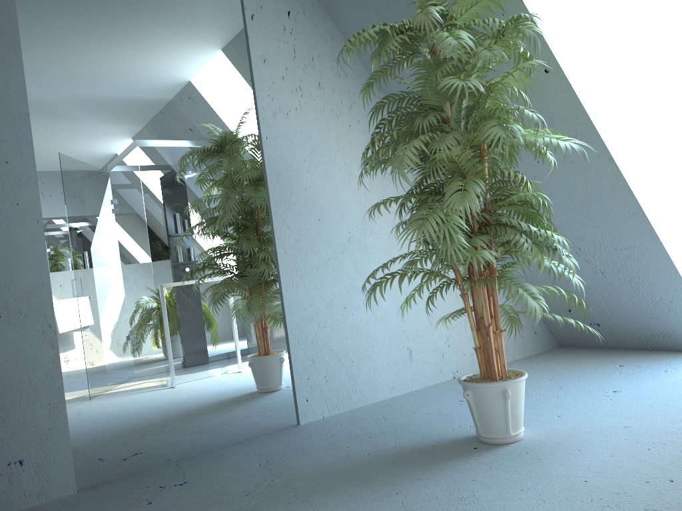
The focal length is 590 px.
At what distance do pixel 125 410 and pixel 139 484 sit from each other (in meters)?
0.33

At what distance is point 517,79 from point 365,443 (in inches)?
69.4

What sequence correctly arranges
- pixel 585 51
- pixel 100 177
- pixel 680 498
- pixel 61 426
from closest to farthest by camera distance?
1. pixel 680 498
2. pixel 61 426
3. pixel 100 177
4. pixel 585 51

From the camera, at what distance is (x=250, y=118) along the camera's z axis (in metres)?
3.14

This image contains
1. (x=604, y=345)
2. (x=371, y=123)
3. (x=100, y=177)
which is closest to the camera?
(x=100, y=177)

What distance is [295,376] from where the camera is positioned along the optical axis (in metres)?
3.13

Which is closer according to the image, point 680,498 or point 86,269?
point 680,498

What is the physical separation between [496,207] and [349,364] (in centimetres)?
138

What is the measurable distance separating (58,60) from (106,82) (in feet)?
0.69

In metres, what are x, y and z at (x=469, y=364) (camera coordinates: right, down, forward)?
(0.84, 0.71, 3.84)

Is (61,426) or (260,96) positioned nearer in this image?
(61,426)

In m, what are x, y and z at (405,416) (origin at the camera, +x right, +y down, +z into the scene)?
(0.33, 0.82, 3.01)

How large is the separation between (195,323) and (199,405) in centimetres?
39

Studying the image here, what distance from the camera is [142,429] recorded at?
269 cm

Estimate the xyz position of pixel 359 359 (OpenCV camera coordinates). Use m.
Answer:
(0.10, 0.59, 3.36)

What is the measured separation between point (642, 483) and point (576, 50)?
6.65ft

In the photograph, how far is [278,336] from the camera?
123 inches

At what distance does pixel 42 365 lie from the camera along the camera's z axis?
2475mm

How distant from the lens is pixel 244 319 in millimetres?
3014

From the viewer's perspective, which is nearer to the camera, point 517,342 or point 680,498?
point 680,498

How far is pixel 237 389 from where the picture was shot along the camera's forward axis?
296 centimetres

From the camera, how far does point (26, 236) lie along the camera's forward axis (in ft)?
8.15

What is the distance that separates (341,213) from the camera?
11.1 feet
